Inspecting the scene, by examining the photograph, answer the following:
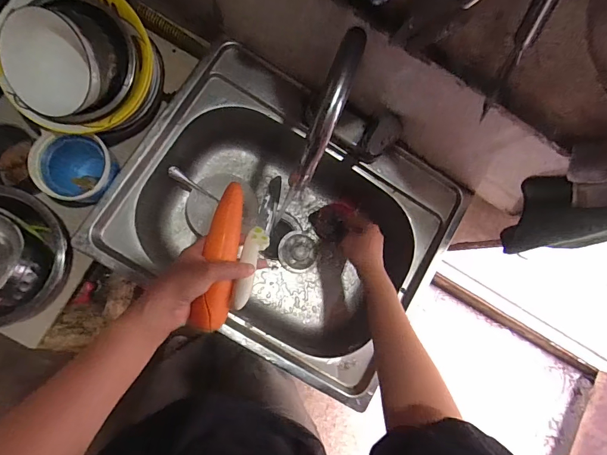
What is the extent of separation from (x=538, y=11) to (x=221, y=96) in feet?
1.53

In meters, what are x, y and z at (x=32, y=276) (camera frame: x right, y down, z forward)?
(-0.379, 0.069, 0.538)

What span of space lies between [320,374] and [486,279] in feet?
5.51

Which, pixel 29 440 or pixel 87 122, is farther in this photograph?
pixel 87 122

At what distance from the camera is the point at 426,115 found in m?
0.57

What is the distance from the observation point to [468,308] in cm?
149.5

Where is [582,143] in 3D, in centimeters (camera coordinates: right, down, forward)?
(32.4, -9.7, 45.0)

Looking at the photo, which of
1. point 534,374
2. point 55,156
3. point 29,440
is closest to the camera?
point 29,440

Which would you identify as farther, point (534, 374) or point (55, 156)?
point (534, 374)

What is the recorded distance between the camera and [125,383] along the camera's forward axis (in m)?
0.39

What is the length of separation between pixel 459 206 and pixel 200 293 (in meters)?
0.48

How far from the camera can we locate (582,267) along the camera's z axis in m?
1.77

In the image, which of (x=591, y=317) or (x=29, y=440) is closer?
(x=29, y=440)

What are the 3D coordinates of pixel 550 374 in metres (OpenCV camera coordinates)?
(0.972, 0.578, 1.520)

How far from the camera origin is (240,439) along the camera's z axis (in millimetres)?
456

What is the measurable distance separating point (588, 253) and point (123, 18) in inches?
79.32

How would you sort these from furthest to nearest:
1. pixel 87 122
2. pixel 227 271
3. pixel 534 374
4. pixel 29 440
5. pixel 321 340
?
pixel 534 374
pixel 321 340
pixel 87 122
pixel 227 271
pixel 29 440

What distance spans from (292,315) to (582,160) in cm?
52.9

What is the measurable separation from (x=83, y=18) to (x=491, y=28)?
47.3 cm

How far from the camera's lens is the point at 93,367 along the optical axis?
0.36 m

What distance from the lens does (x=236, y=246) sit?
1.503ft

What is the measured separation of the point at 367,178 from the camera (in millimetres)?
667

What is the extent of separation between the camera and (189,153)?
0.73 m
